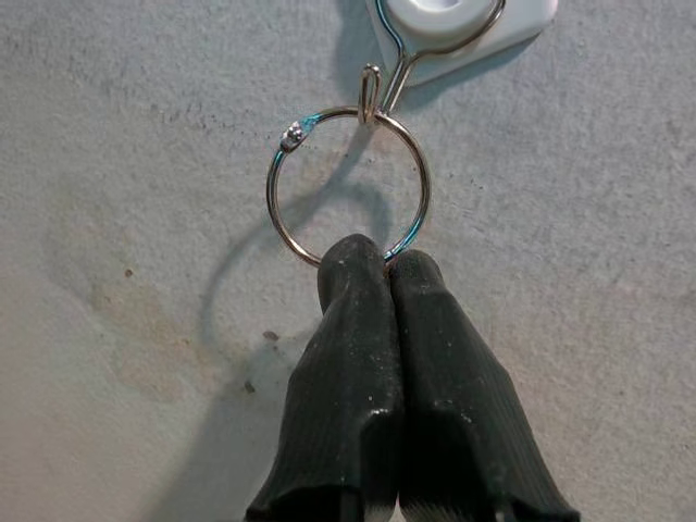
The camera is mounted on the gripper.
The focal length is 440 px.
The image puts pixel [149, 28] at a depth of 13.4 cm.
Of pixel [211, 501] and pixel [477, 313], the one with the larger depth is pixel [211, 501].
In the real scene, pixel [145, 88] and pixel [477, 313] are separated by 12.4 cm, point to point.
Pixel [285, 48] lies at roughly 12.2 cm from the camera.
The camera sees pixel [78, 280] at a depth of 17.8 cm.
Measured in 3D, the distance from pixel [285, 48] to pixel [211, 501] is 18.3 cm.
